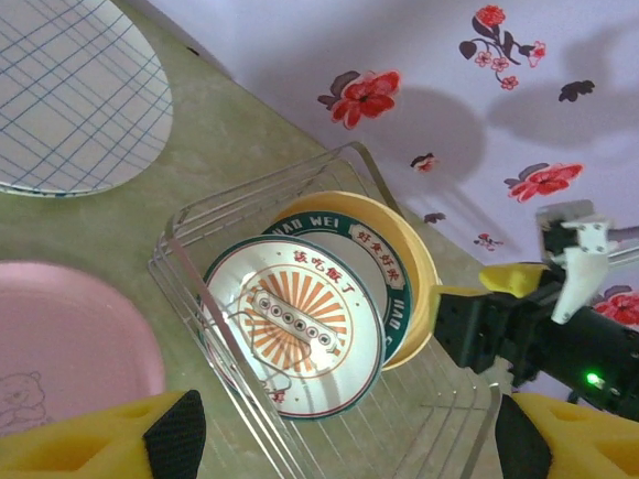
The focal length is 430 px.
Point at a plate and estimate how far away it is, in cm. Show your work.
Pixel: (300, 315)
Edges: (255, 238), (353, 404)
Span in the image = √((353 - 255)² + (404 - 238)²) = 193 px
True span ≈ 17.1 cm
Distance = focal length · true span / span in the image = 430 · 17.1 / 193 = 38.1 cm
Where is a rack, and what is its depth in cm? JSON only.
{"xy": [398, 455], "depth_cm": 57.5}
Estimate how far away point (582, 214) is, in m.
0.286
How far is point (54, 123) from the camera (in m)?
0.386
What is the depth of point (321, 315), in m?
0.386
